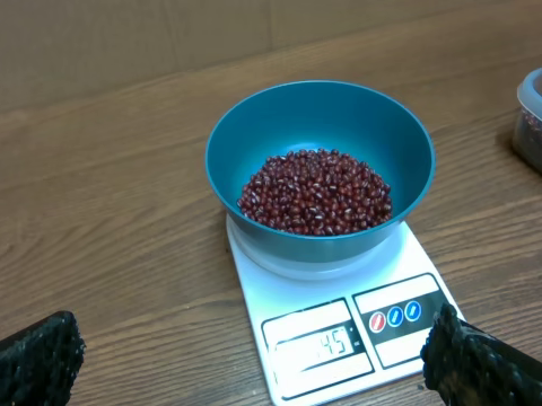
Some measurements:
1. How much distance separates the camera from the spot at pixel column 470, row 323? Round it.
about 29 cm
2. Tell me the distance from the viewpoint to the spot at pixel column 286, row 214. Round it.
about 30 cm
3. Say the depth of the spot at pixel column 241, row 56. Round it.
about 57 cm
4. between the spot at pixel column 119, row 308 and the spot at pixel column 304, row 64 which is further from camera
the spot at pixel column 304, row 64
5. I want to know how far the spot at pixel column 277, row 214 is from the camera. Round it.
about 30 cm
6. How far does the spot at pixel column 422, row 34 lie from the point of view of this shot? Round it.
about 58 cm
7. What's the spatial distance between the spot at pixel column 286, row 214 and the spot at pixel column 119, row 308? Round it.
about 17 cm
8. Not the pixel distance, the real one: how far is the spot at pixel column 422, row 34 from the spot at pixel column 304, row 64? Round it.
about 20 cm
